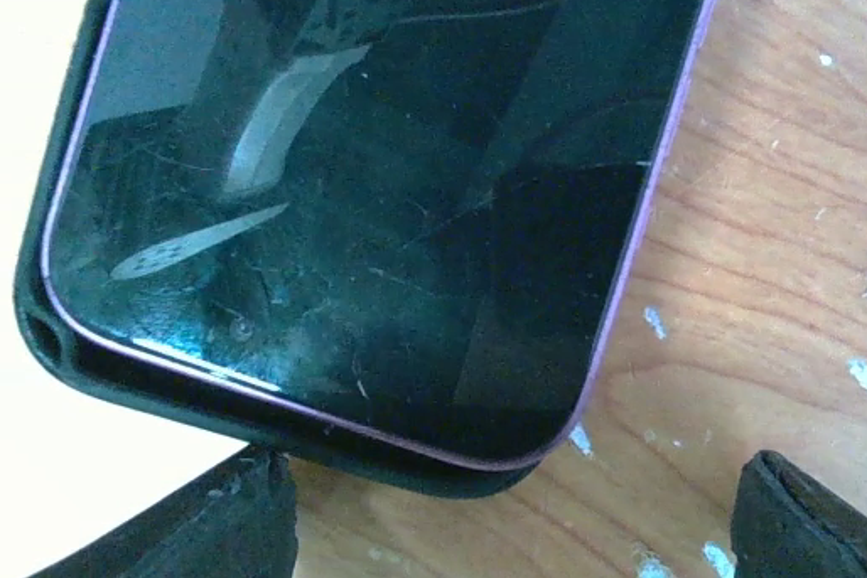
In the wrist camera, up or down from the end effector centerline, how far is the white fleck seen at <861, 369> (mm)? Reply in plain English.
The white fleck seen at <861, 369> is 12 mm up.
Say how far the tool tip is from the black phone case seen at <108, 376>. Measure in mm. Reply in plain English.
Looks like 58 mm.
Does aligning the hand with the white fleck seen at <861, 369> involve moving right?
yes
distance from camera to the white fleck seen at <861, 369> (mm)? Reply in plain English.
About 98 mm.
